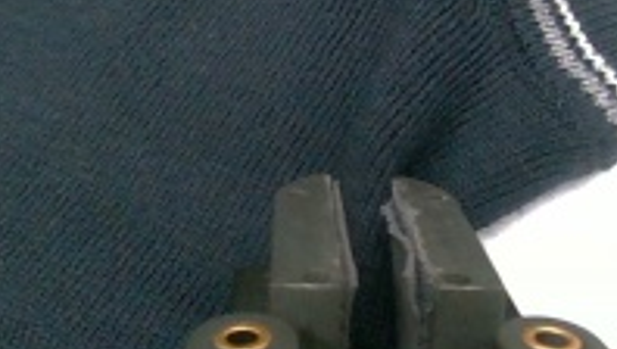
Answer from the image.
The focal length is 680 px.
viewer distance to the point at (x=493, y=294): 8 centimetres
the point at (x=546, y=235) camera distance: 11 centimetres
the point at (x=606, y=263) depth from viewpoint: 12 centimetres
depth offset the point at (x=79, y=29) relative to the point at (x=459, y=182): 4 centimetres
